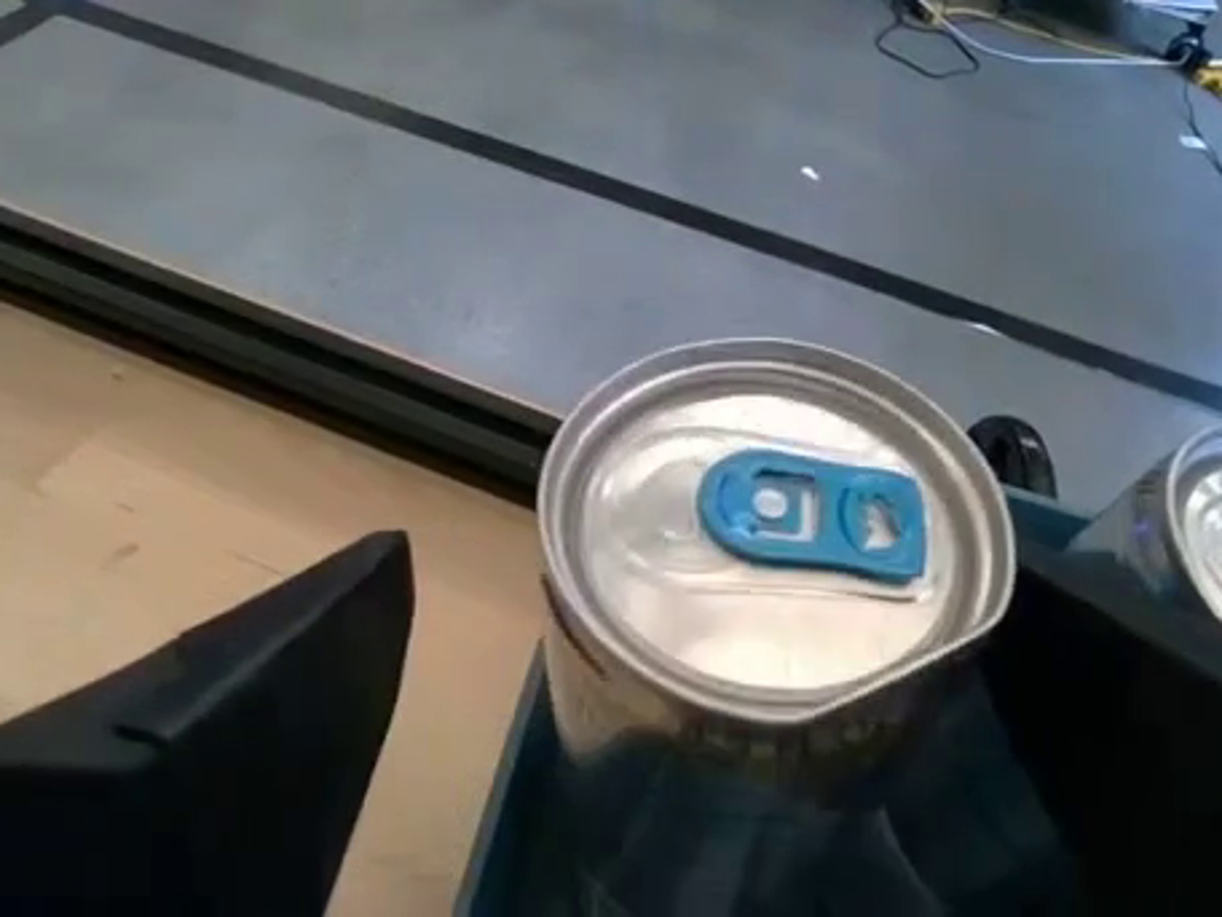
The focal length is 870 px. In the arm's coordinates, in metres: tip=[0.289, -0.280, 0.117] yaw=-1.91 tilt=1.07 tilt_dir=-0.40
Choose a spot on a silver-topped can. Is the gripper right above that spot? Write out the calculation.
Silver-topped can: pixel (775, 532)
Spot straight below the gripper: (708, 583)
Gap right in the picture ≈ 0.004 m
Gap up in the picture ≈ -0.004 m
Picture right, in the arm's axes = (cos(yaw), sin(yaw)) = (cos(-1.91), sin(-1.91)) = (-0.333, -0.943)
Picture up, in the arm's axes = (-sin(yaw), cos(yaw)) = (0.943, -0.333)
Move = gap right × picture right + gap up × picture up = 0.004 × (-0.333, -0.943) + (-0.004) × (0.943, -0.333) = (-0.005, -0.002) m
Target = tip + move = (0.289, -0.280) + (-0.005, -0.002) = (0.284, -0.282) m
Distance to move = √((-0.005)² + (-0.002)²) = 0.005 m
Lined up (within 0.02 m)? 0.005 < 0.02, so yes
